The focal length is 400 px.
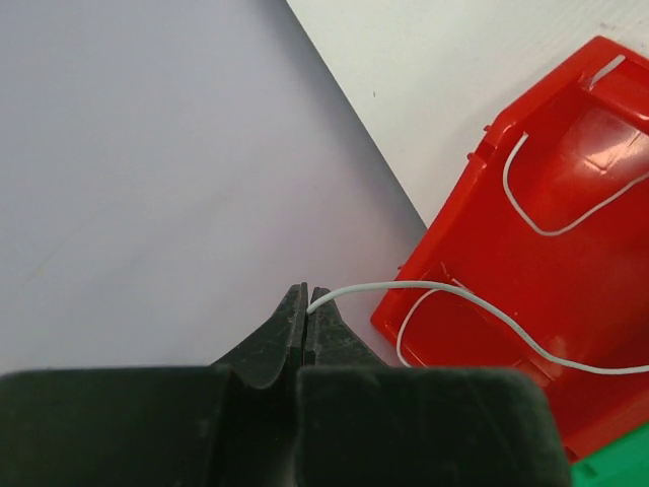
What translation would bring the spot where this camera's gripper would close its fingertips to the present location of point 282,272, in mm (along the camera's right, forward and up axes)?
(-21, 84, 3)

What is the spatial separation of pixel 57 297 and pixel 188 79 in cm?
16.8

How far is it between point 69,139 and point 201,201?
7.0 centimetres

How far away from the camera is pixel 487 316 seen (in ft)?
0.855

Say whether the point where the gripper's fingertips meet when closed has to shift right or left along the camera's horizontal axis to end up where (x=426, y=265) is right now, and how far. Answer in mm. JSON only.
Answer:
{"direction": "right", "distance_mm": 60}

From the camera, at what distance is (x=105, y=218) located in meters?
0.189

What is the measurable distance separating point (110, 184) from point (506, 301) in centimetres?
24.2

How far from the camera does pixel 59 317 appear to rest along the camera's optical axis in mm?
160

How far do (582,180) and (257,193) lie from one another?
7.33 inches

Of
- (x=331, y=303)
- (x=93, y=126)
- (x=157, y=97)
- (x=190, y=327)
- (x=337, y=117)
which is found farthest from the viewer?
(x=337, y=117)

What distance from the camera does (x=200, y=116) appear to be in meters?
0.254

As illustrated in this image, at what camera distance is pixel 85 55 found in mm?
226

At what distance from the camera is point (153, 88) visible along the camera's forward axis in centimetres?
24.3

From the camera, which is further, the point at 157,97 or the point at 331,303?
the point at 157,97

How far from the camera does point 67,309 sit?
0.163 m

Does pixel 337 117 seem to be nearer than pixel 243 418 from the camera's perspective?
No

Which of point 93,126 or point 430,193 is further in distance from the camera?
point 430,193

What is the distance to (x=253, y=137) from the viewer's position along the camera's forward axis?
27.1 cm

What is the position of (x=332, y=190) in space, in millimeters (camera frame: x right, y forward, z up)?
(3, 291, 43)

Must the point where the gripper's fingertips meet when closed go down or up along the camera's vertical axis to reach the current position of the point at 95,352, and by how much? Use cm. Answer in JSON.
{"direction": "down", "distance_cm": 2.6}

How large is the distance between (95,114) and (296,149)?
12.9cm

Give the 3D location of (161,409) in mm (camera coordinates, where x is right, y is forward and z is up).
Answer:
(-13, 32, -13)

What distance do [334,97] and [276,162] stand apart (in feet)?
0.336

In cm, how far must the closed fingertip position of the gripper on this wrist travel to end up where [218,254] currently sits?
8.5

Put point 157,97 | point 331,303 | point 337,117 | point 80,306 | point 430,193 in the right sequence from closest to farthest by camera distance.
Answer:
point 331,303 < point 80,306 < point 157,97 < point 430,193 < point 337,117

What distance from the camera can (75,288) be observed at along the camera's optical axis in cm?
16.9

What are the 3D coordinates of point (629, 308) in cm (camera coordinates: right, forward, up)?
(15.9, 20.6, -3.1)
